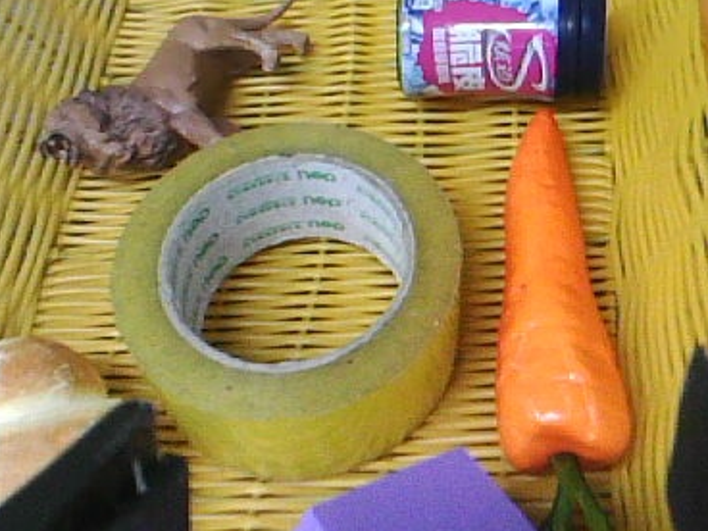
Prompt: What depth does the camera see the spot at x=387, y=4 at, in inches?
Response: 16.4

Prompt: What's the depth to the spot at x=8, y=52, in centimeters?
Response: 38.1

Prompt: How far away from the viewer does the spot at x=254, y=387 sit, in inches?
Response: 10.9

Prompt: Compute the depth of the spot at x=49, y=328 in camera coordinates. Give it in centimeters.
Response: 35.9

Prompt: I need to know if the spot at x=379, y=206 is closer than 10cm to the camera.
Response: no

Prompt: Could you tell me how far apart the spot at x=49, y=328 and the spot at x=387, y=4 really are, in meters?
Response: 0.197

